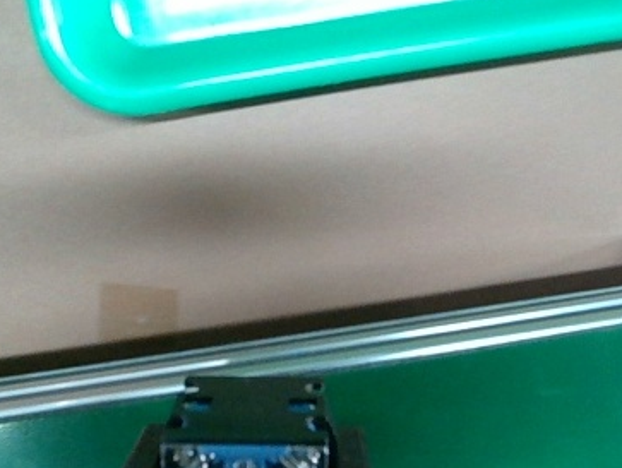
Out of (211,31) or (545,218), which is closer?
(211,31)

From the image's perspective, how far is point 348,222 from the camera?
0.244 metres

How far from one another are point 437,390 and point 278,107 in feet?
0.367

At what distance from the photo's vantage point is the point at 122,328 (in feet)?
0.818

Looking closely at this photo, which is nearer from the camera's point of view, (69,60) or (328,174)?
(69,60)

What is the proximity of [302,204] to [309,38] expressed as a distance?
59 mm

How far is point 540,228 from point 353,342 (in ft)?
0.318

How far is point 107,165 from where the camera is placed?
0.774 ft

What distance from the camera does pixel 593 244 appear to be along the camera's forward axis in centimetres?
25.0

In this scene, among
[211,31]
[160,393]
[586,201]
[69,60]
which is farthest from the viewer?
[586,201]

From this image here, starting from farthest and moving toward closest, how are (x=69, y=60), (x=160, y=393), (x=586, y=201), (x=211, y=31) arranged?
(x=586, y=201)
(x=211, y=31)
(x=69, y=60)
(x=160, y=393)

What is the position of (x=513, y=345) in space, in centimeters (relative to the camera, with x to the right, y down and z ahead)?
(5.5, 3.0, 18.1)

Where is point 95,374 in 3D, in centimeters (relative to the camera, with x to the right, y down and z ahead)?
(-6.5, 4.2, 19.8)

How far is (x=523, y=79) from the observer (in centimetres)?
23.6

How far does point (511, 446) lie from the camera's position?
7.39 inches

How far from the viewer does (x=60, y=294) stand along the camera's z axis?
9.66 inches

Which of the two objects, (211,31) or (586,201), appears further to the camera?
(586,201)

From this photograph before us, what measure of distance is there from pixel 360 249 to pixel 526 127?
0.074 metres

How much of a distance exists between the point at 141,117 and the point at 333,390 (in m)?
0.118

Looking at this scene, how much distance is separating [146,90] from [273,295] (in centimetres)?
8.9

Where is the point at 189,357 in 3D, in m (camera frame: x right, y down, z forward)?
(-0.037, 0.038, 0.203)

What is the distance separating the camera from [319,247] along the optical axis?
246 mm

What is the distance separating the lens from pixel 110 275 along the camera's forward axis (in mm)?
245
